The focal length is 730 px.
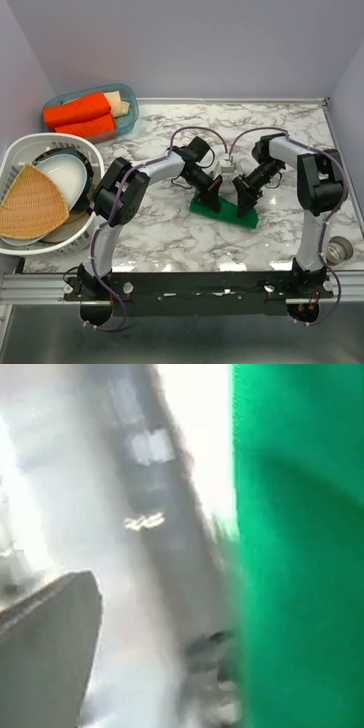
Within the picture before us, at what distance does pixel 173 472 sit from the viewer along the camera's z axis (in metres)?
0.353

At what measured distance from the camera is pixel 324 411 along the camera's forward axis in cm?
10.8

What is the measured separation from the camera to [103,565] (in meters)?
0.542

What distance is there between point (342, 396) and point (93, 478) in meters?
0.392

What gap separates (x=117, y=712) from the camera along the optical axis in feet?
2.230

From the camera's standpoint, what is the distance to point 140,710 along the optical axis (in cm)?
58.9

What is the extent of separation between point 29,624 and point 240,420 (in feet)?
0.155

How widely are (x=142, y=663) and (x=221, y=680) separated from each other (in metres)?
0.169

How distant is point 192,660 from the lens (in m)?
0.420

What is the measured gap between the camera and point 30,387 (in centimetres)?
56.9

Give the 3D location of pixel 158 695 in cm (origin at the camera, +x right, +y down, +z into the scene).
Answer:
(-1.4, 10.2, 52.4)

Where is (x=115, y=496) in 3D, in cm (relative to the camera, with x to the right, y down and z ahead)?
(-3.8, -3.0, 45.4)

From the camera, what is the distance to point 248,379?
0.106 metres

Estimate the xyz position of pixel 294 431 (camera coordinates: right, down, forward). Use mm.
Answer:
(17, -17, 109)

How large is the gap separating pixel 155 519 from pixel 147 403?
0.227ft

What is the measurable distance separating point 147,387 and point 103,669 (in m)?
0.374

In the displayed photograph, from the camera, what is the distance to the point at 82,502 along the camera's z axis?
539 mm
